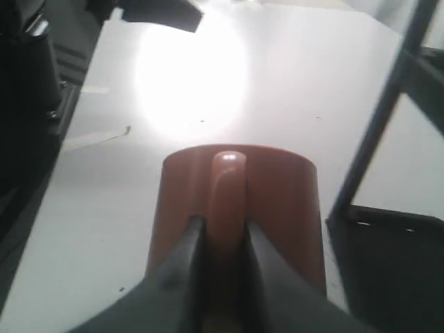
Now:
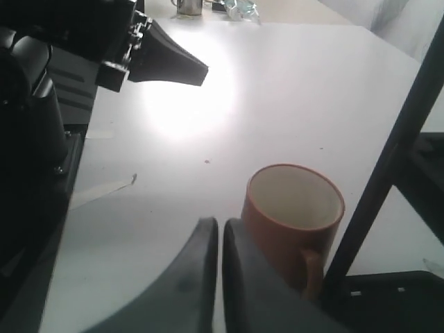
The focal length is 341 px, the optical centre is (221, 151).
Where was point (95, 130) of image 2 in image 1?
[91, 85]
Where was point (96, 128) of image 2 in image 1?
[92, 84]
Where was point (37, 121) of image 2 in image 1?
[33, 60]
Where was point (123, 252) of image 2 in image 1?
[113, 192]
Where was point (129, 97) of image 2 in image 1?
[127, 59]
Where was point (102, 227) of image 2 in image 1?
[93, 169]
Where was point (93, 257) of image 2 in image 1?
[82, 194]
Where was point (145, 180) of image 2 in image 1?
[139, 132]
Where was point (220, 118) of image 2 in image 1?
[218, 84]
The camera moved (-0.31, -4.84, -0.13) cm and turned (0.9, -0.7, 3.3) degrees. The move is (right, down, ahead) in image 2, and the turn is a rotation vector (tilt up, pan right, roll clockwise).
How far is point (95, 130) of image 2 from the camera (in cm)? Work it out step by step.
Same point in image 1: (91, 85)
Lens distortion: small
Without the rotation = (91, 85) rotated by (-0.9, 0.7, -3.3) degrees = (93, 98)
Disparity in y = 98 − 130 = -32 px
Pixels from centre = 98 − 151 = -53 px
Depth = (focal length × move down − pixels from centre × move ahead) ÷ disparity = (341 × (-4.84) − (-53) × (-0.13)) ÷ (-32) = (-1650.44 − 6.89) ÷ (-32) = -1657.33 ÷ (-32) = 51.8 cm
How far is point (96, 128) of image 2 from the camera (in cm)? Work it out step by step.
Same point in image 1: (92, 84)
Lens distortion: small
Without the rotation = (92, 84) rotated by (-0.9, 0.7, -3.3) degrees = (94, 97)
Disparity in y = 97 − 128 = -31 px
Pixels from centre = 97 − 151 = -54 px
Depth = (focal length × move down − pixels from centre × move ahead) ÷ disparity = (341 × (-4.84) − (-54) × (-0.13)) ÷ (-31) = (-1650.44 − 7.02) ÷ (-31) = -1657.46 ÷ (-31) = 53.5 cm
